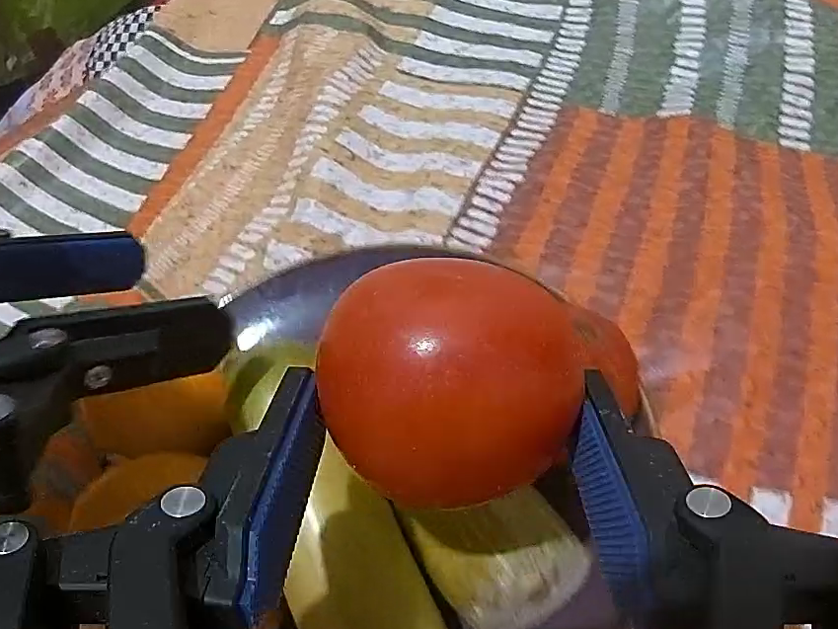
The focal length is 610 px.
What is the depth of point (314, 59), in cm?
32.9
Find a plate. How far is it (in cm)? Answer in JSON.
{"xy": [298, 304], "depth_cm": 23.2}
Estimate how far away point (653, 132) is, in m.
0.280
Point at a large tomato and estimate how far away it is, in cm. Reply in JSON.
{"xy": [446, 383], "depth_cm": 9.2}
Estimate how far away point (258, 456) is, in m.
0.087
